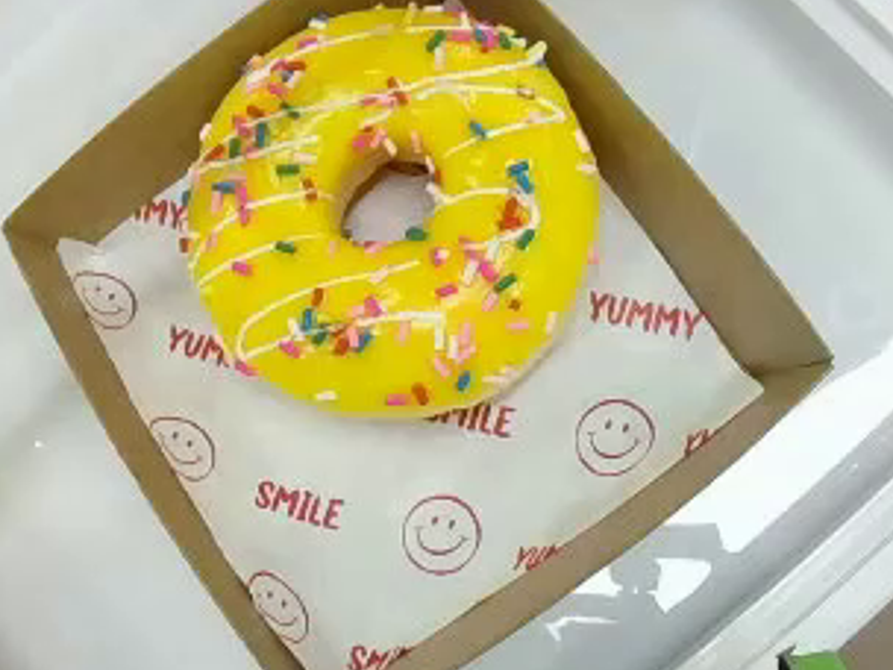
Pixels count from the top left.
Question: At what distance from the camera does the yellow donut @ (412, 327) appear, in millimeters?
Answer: ~213 millimeters

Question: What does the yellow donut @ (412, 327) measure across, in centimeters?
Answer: ~8.9 centimeters

